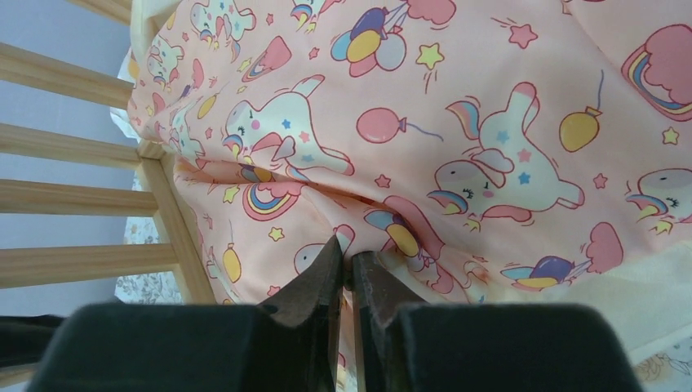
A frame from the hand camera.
Give me the range from the camera to the spot at (562, 295). Answer in centimetres. Just the number.
16.5
What depth does the camera see the spot at (255, 208) at in centimetres? Just the number.
15.9
Compute the norm of the vector from the spot at (200, 165) to the spot at (312, 119). Answer in centimetres. Just the number.
8.2
Tell me how far into the scene the spot at (571, 150) sits, measured from the camera. Answer in centimetres. Just the number.
13.0
What's the distance from my viewpoint to the spot at (424, 99) in centimetres? Just the number.
13.6
Could you estimate how far the spot at (312, 119) is from the camera in centimetres? Just the number.
15.0
Which one is deeper in the image, the spot at (353, 59) or the spot at (200, 165)?
spot at (200, 165)
Measure the spot at (571, 150) to the spot at (255, 208), straight line. Answer in centimetres. Just the number.
13.0
